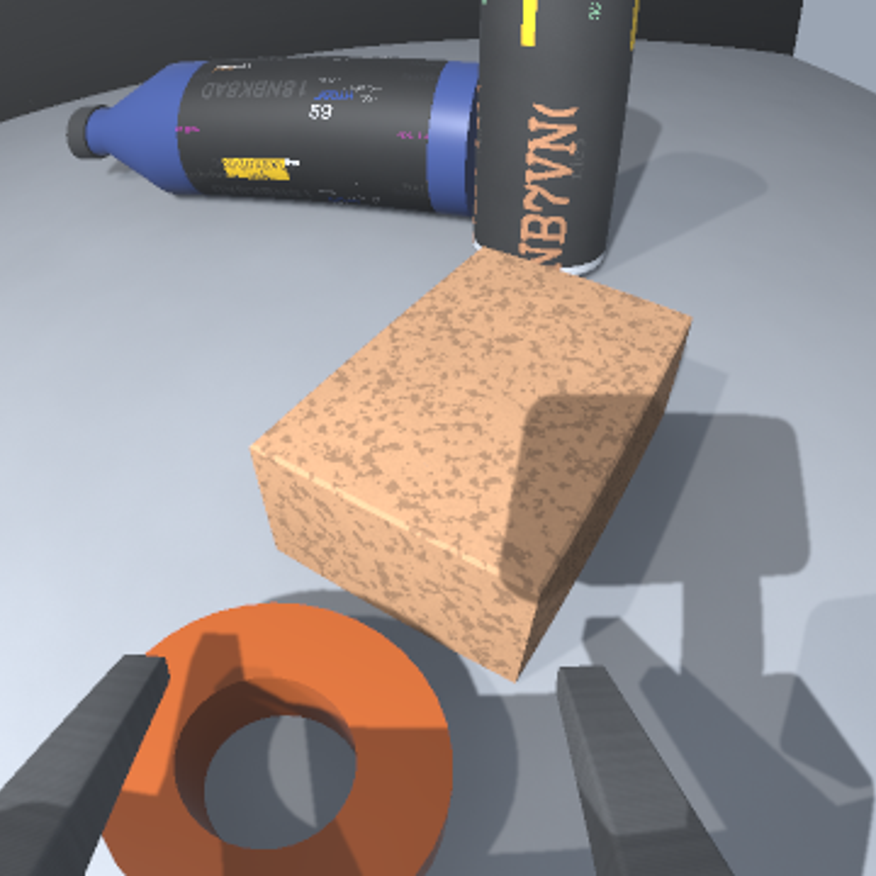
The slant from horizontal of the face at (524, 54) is 90 deg.
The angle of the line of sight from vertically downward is 45 deg.
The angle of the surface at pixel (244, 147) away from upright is 4 deg.
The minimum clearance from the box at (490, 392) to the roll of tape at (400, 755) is 13 millimeters.
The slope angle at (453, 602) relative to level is 90 deg.
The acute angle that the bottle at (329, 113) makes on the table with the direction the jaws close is 15 deg.
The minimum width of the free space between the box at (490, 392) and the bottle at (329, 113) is 69 millimeters.
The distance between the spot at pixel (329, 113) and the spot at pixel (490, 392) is 164 millimeters.
